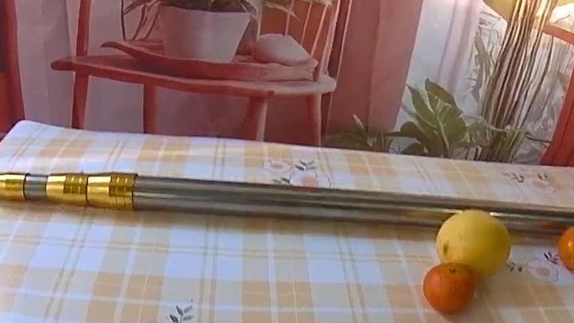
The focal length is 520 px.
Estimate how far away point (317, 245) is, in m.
0.41
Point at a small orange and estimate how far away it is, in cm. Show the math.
Location: (450, 284)
Endpoints: (448, 264), (448, 313)
Size in pixels = 313 - 264 = 49 px
Real size ≈ 3.6 cm
Distance = focal length · real size / size in pixels = 520 · 3.6 / 49 = 38.2 cm
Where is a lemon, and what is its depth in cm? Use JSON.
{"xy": [473, 239], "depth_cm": 37.9}
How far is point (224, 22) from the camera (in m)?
0.76
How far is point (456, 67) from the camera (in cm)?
81.4
